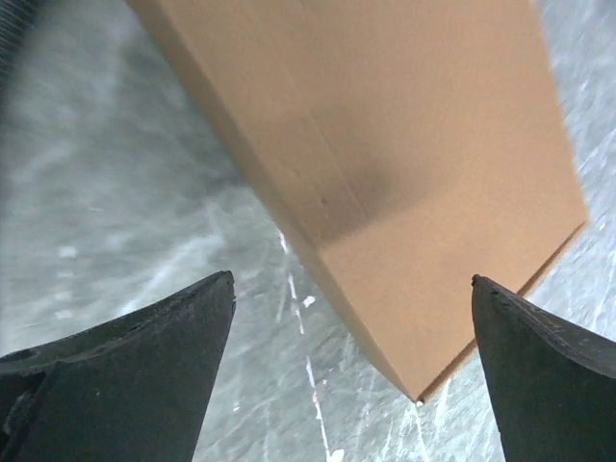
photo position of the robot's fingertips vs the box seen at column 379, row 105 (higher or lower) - Lower.
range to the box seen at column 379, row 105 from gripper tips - 8.8 centimetres.
